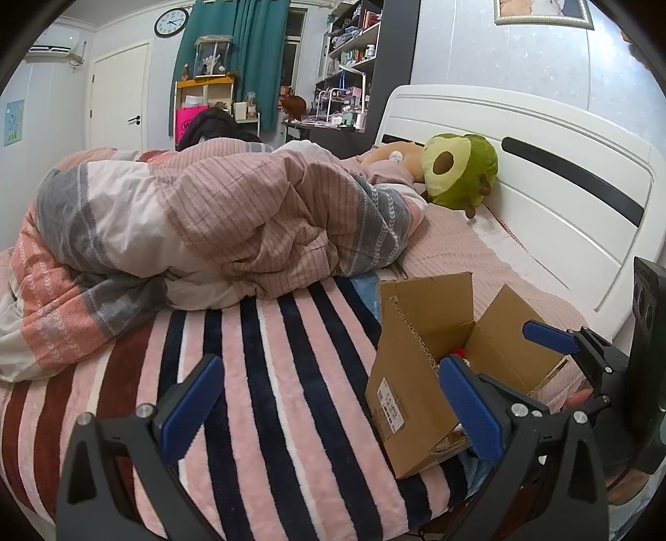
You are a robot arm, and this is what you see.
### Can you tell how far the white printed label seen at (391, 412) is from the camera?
23.9 centimeters

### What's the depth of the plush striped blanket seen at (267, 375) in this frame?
33.8 centimeters

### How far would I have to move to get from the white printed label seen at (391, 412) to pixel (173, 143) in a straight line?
315.6 centimeters

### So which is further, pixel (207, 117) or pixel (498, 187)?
Pixel (207, 117)

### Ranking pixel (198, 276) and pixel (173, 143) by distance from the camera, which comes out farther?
Pixel (173, 143)

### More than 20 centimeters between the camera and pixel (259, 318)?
Yes

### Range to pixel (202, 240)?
34.5 centimeters

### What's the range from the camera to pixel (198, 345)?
35.7 centimeters

